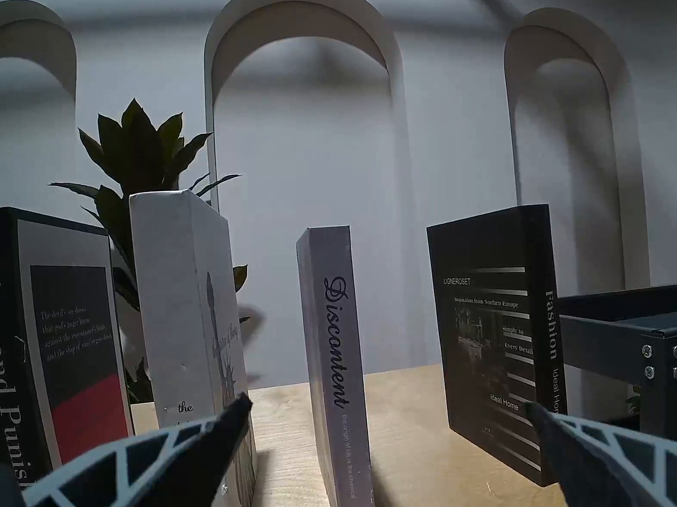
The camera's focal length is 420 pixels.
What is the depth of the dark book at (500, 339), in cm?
40.4
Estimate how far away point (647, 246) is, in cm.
209.7
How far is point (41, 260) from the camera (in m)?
0.27
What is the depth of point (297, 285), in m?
1.81
